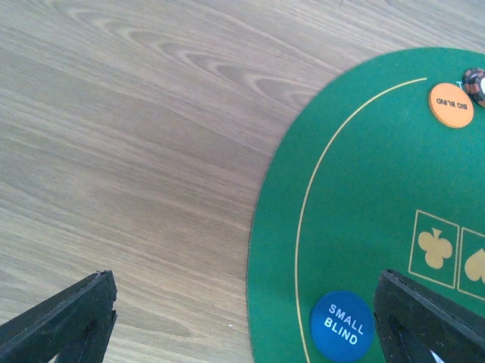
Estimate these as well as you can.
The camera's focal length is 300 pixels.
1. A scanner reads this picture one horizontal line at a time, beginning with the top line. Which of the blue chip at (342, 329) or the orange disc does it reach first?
the orange disc
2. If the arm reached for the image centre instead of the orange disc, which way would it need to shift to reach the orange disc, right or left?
right
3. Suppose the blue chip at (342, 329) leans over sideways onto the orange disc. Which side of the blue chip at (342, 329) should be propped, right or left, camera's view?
right
